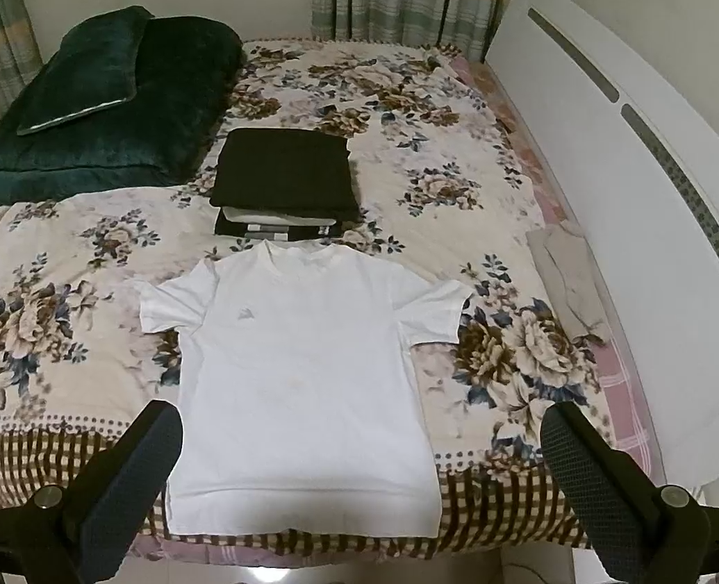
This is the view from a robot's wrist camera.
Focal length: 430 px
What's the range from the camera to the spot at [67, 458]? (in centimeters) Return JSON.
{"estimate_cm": 63.8}
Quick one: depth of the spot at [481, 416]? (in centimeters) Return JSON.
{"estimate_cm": 77.3}
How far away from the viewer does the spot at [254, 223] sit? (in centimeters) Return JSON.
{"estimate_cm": 99.3}
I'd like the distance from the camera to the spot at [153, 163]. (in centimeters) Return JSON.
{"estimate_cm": 104.2}
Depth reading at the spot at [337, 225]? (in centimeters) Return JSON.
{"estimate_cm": 104.0}
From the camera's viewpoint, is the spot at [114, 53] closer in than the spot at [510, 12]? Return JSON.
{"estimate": true}
